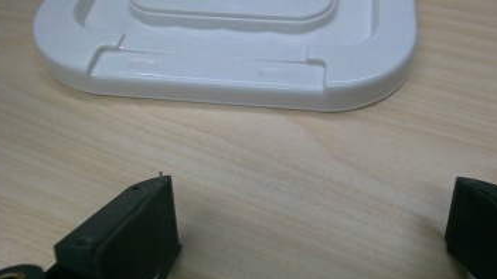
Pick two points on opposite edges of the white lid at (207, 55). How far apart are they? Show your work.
Physical size ≈ 14.7 cm
Edge pixels: (44, 55), (411, 55)
Apparent size = 411 - 44 = 367 px
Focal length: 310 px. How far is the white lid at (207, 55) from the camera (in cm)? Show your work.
Distance from the camera = focal length * physical size / apparent size = 310 * 14.7 / 367 = 12.4 cm
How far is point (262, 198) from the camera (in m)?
0.107
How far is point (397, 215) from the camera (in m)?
0.104
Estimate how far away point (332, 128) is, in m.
0.121
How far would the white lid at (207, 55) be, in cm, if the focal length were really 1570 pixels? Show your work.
Distance from the camera = focal length * physical size / apparent size = 1570 * 14.7 / 367 = 62.9 cm
